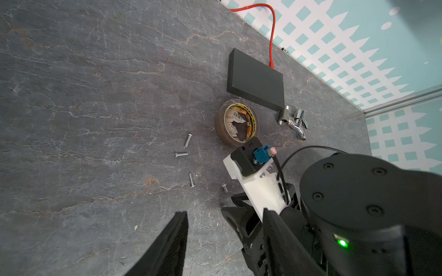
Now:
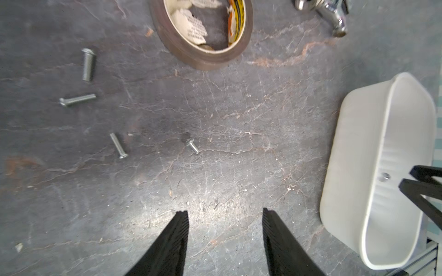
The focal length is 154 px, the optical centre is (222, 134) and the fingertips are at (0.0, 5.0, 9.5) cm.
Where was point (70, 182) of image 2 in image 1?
[166, 195]
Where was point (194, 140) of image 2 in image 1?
[226, 184]
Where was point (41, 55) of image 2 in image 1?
[171, 134]
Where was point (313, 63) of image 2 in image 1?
[289, 152]
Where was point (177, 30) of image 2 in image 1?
[226, 130]
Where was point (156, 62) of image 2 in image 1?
[213, 142]
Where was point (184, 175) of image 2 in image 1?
[218, 205]
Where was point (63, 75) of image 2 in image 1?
[177, 143]
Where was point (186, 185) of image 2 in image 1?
[217, 212]
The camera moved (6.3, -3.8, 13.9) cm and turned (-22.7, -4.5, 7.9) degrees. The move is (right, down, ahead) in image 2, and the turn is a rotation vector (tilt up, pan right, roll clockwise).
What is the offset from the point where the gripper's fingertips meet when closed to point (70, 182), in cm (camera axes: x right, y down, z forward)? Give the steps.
In image 1: (166, 195)
Lens distortion: small
With the camera's turn undone = (166, 195) rotated by (22.7, 4.5, -7.9) degrees = (187, 136)
Disparity in x = 187 - 70 = 117 px
Pixels from centre = 187 - 222 = -35 px
Depth = (focal length * move right - pixels from centre * move ahead) / disparity = (154 * 6.3 - (-35) * 13.9) / 117 = (970.2 - (-486.5)) / 117 = 1456.7 / 117 = 12.5 cm
Right of the camera ~ -12.4 cm
Down from the camera ~ 3.7 cm
Offset = (right, down, depth) - fingertips = (-12.4, 3.7, 12.5) - (0.0, 5.0, 9.5) = (-12.4, -1.3, 3.0) cm
If I closed now, would that point be between the fingertips? no
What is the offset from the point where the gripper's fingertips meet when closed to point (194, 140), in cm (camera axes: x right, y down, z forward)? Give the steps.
In image 1: (226, 184)
Lens distortion: small
With the camera's turn undone = (226, 184) rotated by (22.7, 4.5, -7.9) degrees = (240, 120)
Disparity in x = 240 - 194 = 46 px
Pixels from centre = 240 - 222 = 18 px
Depth = (focal length * move right - pixels from centre * move ahead) / disparity = (154 * 6.3 - 18 * 13.9) / 46 = (970.2 - 250.2) / 46 = 720 / 46 = 15.7 cm
Right of the camera = (x - centre x) * depth / focal length = (194 - 222) * 15.7 / 154 = -2.9 cm
Down from the camera = (y - centre y) * depth / focal length = (140 - 134) * 15.7 / 154 = 0.6 cm
Offset = (right, down, depth) - fingertips = (-2.9, 0.6, 15.7) - (0.0, 5.0, 9.5) = (-2.9, -4.4, 6.2) cm
If I closed now, would that point be between the fingertips? no
